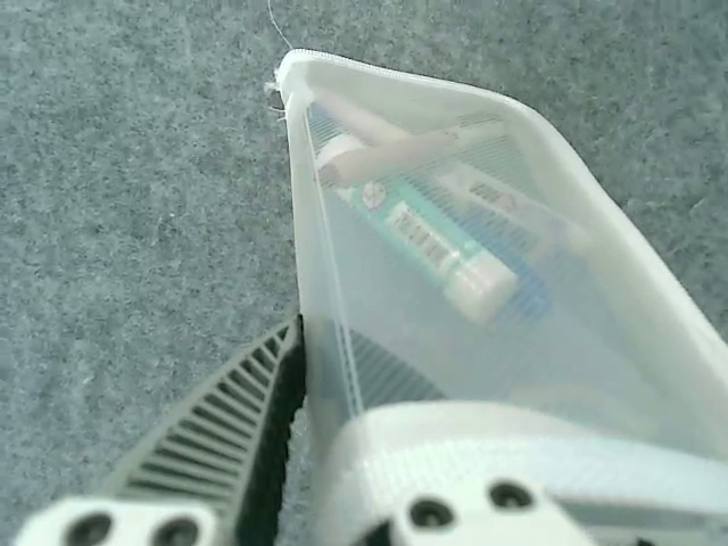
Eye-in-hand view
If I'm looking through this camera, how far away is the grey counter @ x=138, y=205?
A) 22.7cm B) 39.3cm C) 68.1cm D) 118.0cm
A
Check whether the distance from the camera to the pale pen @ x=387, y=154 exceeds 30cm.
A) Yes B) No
B
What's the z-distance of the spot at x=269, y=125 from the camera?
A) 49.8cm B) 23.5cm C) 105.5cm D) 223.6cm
B
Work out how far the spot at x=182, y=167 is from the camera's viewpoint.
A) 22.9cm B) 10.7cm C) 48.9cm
A
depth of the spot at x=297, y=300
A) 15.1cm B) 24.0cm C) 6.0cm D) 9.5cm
B
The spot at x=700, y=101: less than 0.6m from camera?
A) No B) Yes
B
